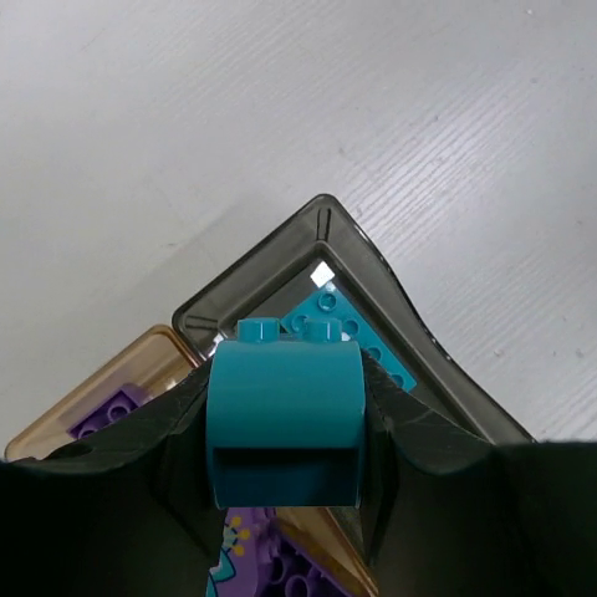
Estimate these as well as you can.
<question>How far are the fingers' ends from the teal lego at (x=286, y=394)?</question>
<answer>50 millimetres.</answer>
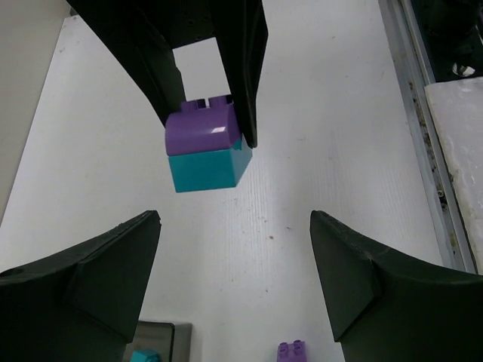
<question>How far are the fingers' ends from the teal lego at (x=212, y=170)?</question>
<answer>26 millimetres.</answer>
